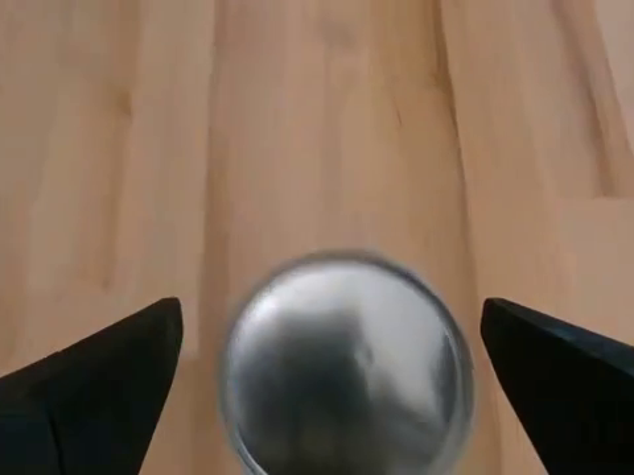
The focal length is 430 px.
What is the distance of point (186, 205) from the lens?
230 millimetres

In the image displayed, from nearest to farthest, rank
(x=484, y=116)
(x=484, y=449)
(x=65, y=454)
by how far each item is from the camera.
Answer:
(x=65, y=454) → (x=484, y=449) → (x=484, y=116)

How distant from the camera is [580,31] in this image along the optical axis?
0.867 feet

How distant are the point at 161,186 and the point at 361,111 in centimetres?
11.9

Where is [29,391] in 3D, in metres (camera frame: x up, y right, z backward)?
(-0.022, -0.041, -0.059)

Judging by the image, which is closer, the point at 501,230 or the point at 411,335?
the point at 411,335

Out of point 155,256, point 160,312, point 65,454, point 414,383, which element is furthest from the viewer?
point 155,256

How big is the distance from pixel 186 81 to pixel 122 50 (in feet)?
0.154

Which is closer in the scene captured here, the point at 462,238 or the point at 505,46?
the point at 462,238

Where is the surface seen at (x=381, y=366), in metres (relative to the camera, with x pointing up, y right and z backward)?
(-0.034, 0.017, -0.115)

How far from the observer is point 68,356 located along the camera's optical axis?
0.071m

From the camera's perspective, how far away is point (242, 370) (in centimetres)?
11.4

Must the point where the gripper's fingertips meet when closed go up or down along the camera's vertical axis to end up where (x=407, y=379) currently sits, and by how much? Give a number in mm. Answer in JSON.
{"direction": "down", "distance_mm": 18}

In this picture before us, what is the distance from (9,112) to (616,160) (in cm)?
34.4

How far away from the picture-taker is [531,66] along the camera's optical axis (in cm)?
25.7

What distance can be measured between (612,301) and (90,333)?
26.0 centimetres

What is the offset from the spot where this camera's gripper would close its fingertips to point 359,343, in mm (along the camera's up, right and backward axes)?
(-9, 5, -6)

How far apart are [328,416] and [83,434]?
0.063 metres

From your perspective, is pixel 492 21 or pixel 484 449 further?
pixel 492 21

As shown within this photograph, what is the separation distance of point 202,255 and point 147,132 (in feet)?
0.265

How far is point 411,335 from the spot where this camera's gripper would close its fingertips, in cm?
2.2

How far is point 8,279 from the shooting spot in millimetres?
217

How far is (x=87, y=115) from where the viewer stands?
24.4 centimetres

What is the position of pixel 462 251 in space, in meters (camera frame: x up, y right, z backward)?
(-0.007, 0.075, -0.225)

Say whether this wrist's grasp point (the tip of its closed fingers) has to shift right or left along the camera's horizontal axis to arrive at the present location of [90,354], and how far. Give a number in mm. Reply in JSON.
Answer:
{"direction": "left", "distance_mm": 45}

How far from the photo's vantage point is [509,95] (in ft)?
0.824

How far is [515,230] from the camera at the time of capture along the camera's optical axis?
0.229m
